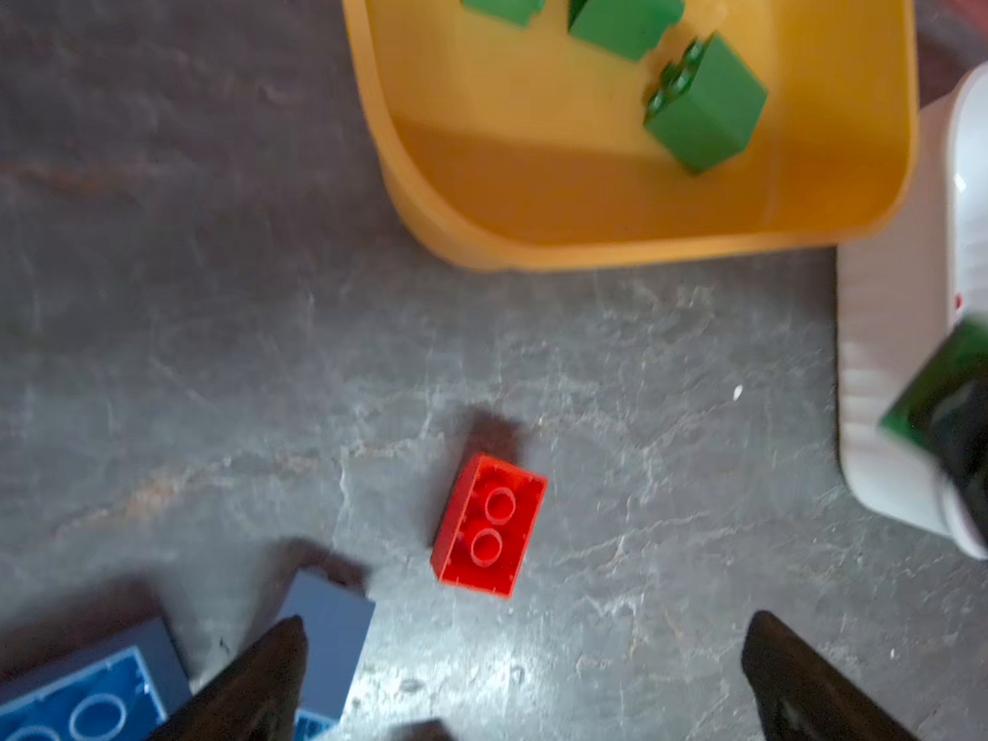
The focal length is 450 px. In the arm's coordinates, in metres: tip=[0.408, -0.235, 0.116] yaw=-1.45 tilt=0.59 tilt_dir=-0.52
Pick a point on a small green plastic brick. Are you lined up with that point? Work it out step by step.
Small green plastic brick: at (703, 109)
Going straight down, the gripper lands at: (427, 512)
Offset right in the picture ≈ 0.113 m
Offset up in the picture ≈ 0.166 m
Picture right, in the arm's axes = (cos(yaw), sin(yaw)) = (cos(-1.45), sin(-1.45)) = (0.121, -0.993)
Picture up, in the arm's axes = (-sin(yaw), cos(yaw)) = (0.993, 0.121)
Move = offset right × picture right + offset up × picture up = 0.113 × (0.121, -0.993) + 0.166 × (0.993, 0.121) = (0.179, -0.092) m
Goal = tip + move = (0.408, -0.235) + (0.179, -0.092) = (0.587, -0.327) m
Length of the move = √(0.179² + (-0.092)²) = 0.201 m
Lined up (within 0.02 m)? 0.201 ≥ 0.02, so no
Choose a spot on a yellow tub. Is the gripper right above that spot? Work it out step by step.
Yellow tub: at (532, 178)
Going straight down, the gripper lands at: (427, 512)
Offset right in the picture ≈ 0.044 m
Offset up in the picture ≈ 0.139 m
Picture right, in the arm's axes = (cos(yaw), sin(yaw)) = (cos(-1.45), sin(-1.45)) = (0.121, -0.993)
Picture up, in the arm's axes = (-sin(yaw), cos(yaw)) = (0.993, 0.121)
Move = offset right × picture right + offset up × picture up = 0.044 × (0.121, -0.993) + 0.139 × (0.993, 0.121) = (0.143, -0.027) m
Goal = tip + move = (0.408, -0.235) + (0.143, -0.027) = (0.551, -0.262) m
Length of the move = √(0.143² + (-0.027)²) = 0.146 m
Lined up (within 0.02 m)? 0.146 ≥ 0.02, so no
